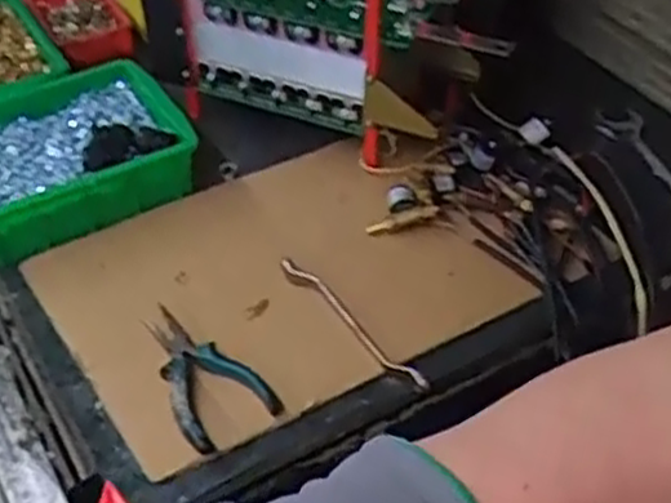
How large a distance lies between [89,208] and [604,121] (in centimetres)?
52.1

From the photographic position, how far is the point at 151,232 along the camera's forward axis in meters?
0.853

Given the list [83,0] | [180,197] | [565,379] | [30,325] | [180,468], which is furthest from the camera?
[83,0]

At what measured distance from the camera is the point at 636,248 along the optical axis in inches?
34.02

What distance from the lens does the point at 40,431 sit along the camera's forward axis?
737mm

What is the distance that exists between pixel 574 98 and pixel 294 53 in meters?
0.316

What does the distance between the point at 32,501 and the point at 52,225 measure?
0.263m

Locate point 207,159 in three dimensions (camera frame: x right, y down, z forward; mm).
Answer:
(-127, -91, 912)

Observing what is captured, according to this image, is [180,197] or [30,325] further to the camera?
[180,197]

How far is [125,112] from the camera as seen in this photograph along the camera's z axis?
922mm

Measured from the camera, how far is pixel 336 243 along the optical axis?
86.4 cm

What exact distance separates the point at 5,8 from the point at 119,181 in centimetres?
30.5

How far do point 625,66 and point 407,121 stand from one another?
0.262m

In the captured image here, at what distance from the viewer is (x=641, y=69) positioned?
0.950m

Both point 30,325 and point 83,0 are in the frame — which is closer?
point 30,325

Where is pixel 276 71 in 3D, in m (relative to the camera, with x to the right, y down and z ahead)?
(-0.057, -0.173, 0.889)

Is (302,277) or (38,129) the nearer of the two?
(302,277)

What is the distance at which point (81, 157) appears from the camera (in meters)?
0.861

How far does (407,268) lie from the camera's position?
851 millimetres

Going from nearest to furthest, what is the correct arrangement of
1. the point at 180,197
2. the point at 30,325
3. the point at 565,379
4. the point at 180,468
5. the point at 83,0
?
the point at 565,379 < the point at 180,468 < the point at 30,325 < the point at 180,197 < the point at 83,0

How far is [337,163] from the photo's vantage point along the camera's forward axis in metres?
0.906

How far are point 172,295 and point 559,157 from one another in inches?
15.41

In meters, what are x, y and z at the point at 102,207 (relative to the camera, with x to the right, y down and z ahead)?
(-0.217, -0.041, 0.853)
